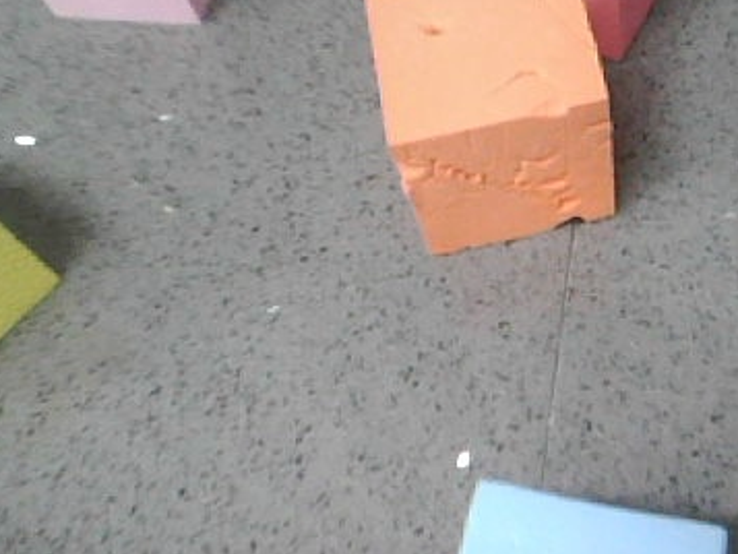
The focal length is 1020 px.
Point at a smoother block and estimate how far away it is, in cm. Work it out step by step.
Location: (488, 69)
Opposite edges: (384, 126), (604, 78)
Apparent size = √((604 - 384)² + (126 - 78)²) = 225 px
Actual size ≈ 6.2 cm
Depth = focal length × actual size / apparent size = 1020 × 6.2 / 225 = 28.1 cm
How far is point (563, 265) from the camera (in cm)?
32.8
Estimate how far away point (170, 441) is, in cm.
31.9
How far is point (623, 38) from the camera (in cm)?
35.0
